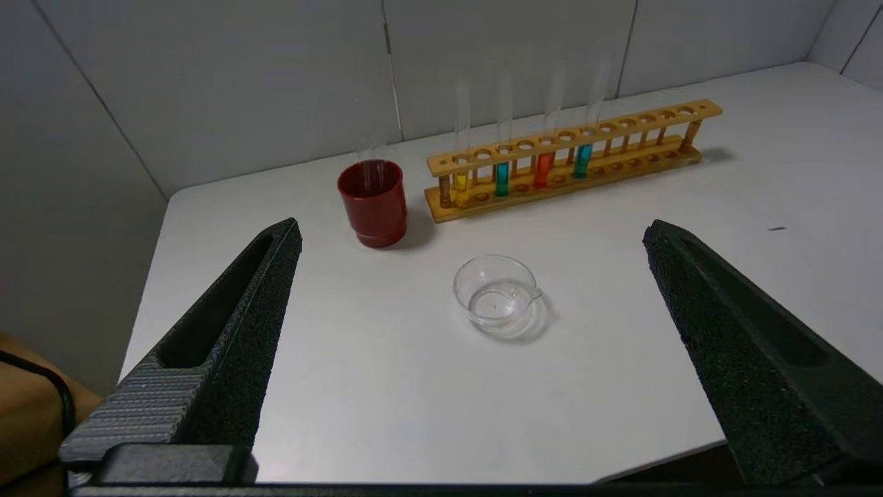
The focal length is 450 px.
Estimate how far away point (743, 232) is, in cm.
54.3
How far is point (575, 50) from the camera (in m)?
0.72
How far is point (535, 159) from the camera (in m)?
0.61
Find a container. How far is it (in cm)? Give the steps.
Position in the image: (499, 296)
Endpoints: (478, 257), (520, 335)
Apparent span = √((520 - 478)² + (335 - 257)²) = 89 px
True span ≈ 10.6 cm
Distance = focal length · true span / apparent span = 450 · 10.6 / 89 = 53.6 cm
